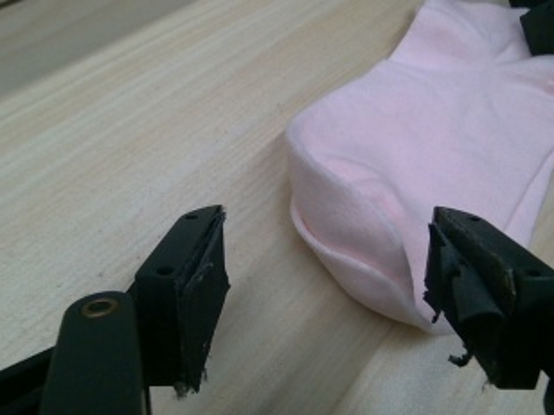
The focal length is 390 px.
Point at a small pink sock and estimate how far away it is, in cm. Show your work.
Position in the image: (445, 132)
Edge pixels: (360, 79), (531, 230)
Size in the image = √((531 − 360)² + (230 − 79)²) = 228 px
True size ≈ 8.7 cm
Depth = focal length × true size ÷ size in the image = 390 × 8.7 ÷ 228 = 14.9 cm
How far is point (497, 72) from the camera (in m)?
0.178
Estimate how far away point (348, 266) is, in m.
0.101
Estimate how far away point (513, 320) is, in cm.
6.8
